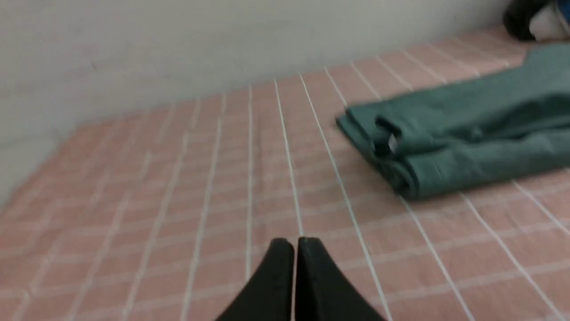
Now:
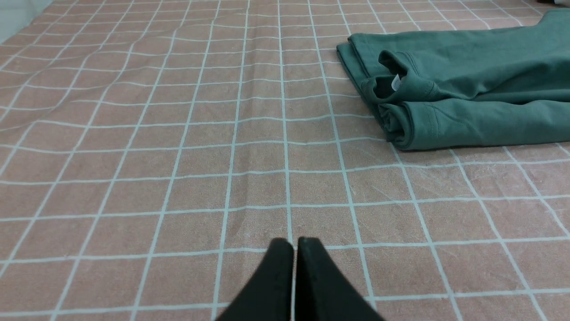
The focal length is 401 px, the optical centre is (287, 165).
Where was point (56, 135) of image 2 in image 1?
[85, 241]
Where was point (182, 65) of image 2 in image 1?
[196, 159]
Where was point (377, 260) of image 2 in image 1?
[403, 312]
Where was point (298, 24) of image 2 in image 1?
[297, 106]
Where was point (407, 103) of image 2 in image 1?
[406, 158]
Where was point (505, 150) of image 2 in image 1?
[514, 183]
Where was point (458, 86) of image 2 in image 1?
[454, 133]
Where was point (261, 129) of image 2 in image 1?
[273, 203]
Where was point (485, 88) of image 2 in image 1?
[481, 131]
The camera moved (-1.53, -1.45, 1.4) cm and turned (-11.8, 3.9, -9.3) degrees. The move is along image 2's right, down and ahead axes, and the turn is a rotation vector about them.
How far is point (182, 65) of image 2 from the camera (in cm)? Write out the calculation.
Same point in image 1: (196, 159)
Lens distortion: small
Corrected for the turn = (196, 159) rotated by (11.8, -3.9, 9.3) degrees = (173, 57)
Parallax in x = 173 - 182 = -9 px, too small to triangulate
Depth by eye ≈ 49.2 cm
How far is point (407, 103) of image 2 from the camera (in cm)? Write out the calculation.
Same point in image 1: (406, 158)
Lens distortion: small
Corrected for the turn = (406, 158) rotated by (11.8, -3.9, 9.3) degrees = (385, 93)
Parallax in x = 385 - 407 = -22 px
Pixels from centre = 385 - 287 = 98 px
Depth = (focal length · move right - pixels from centre · move ahead) / parallax = (401 · (-1.53) - 98 · 1.4) / (-22) = (-613.53 - 137.2) / (-22) = -750.73 / (-22) = 34.1 cm
